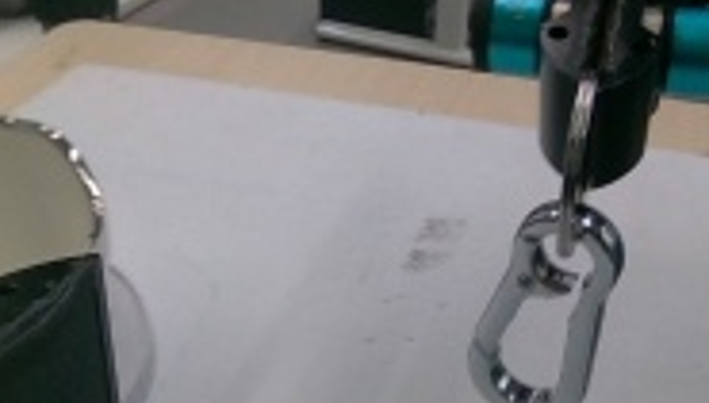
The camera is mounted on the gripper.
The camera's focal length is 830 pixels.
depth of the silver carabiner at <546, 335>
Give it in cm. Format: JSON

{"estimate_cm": 38.1}

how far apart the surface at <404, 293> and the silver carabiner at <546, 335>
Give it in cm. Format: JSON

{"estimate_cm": 7.2}

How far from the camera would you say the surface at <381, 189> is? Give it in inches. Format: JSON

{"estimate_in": 19.0}

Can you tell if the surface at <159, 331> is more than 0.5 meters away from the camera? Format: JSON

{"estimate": false}

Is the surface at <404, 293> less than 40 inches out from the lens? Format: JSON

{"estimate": true}

